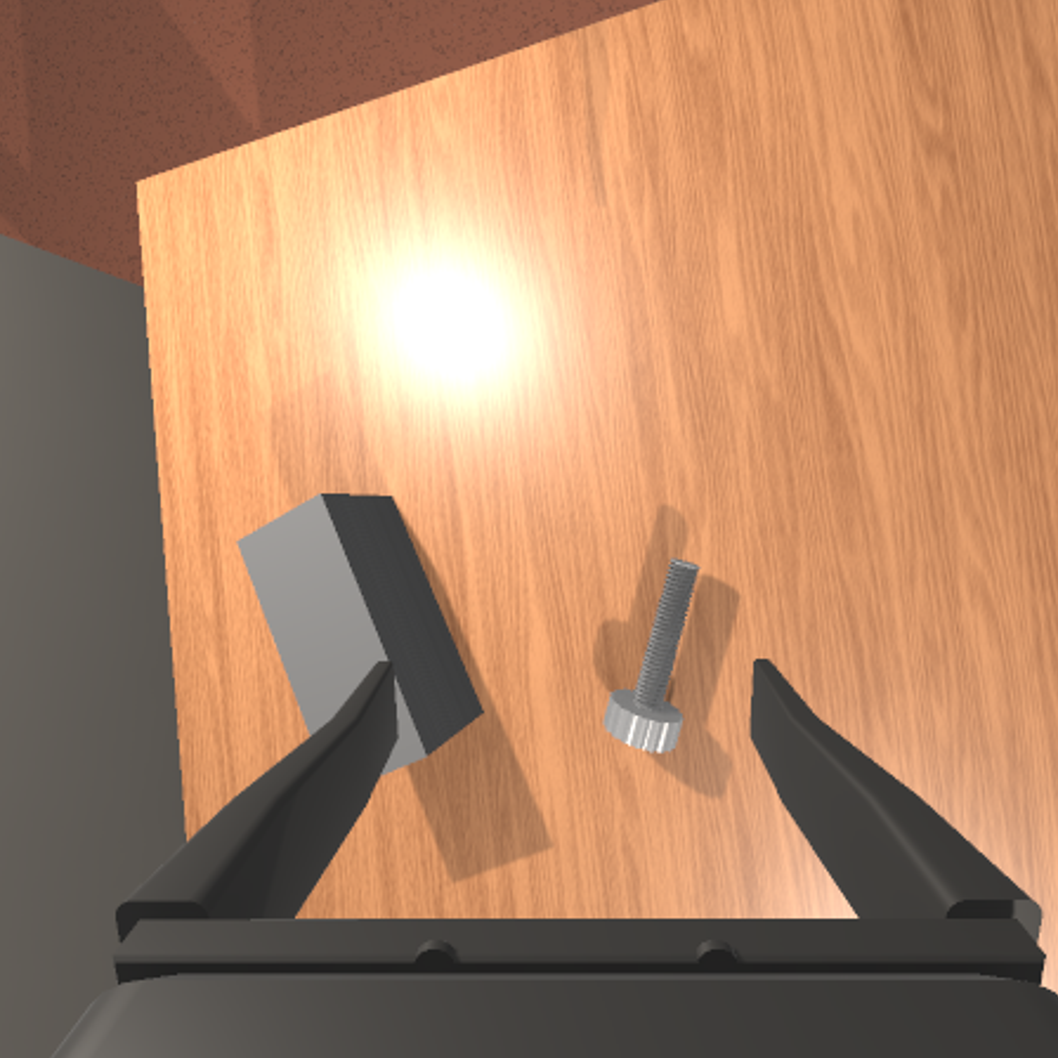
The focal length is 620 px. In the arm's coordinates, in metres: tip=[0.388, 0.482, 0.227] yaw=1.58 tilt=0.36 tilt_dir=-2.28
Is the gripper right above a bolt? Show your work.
Bolt: at (645, 707)
Going straight down, the gripper lands at: (666, 597)
Error right in the image ≈ -0.008 m
Error up in the image ≈ -0.051 m
Image right, in the arm's axes = (cos(yaw), sin(yaw)) = (cos(1.58), sin(1.58)) = (-0.009, 1.000)
Image up, in the arm's axes = (-sin(yaw), cos(yaw)) = (-1.000, -0.009)
Move = error right · image right + error up · image up = -0.008 · (-0.009, 1.000) + (-0.051) · (-1.000, -0.009) = (0.051, -0.008) m
Goal = tip + move = (0.388, 0.482) + (0.051, -0.008) = (0.439, 0.474) m
Length of the move = √(0.051² + (-0.008)²) = 0.052 m
Lined up (within 0.02 m)? 0.052 ≥ 0.02, so no
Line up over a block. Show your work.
Block: at (357, 615)
Going straight down, the gripper lands at: (666, 597)
Error right in the image ≈ -0.146 m
Error up in the image ≈ -0.004 m
Image right, in the arm's axes = (cos(yaw), sin(yaw)) = (cos(1.58), sin(1.58)) = (-0.009, 1.000)
Image up, in the arm's axes = (-sin(yaw), cos(yaw)) = (-1.000, -0.009)
Move = error right · image right + error up · image up = -0.146 · (-0.009, 1.000) + (-0.004) · (-1.000, -0.009) = (0.005, -0.146) m
Goal = tip + move = (0.388, 0.482) + (0.005, -0.146) = (0.393, 0.336) m
Length of the move = √(0.005² + (-0.146)²) = 0.146 m
Already lined up (within 0.02 m)? 0.146 ≥ 0.02, so no
